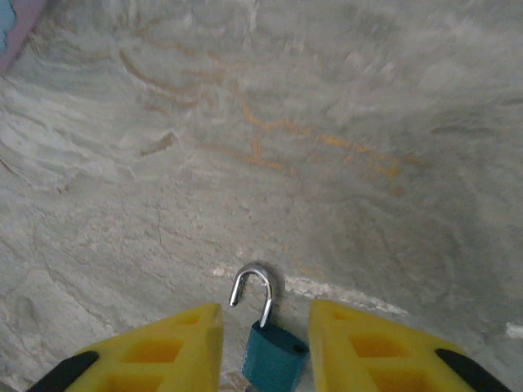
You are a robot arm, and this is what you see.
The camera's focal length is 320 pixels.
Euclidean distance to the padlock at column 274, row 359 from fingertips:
4.4 centimeters
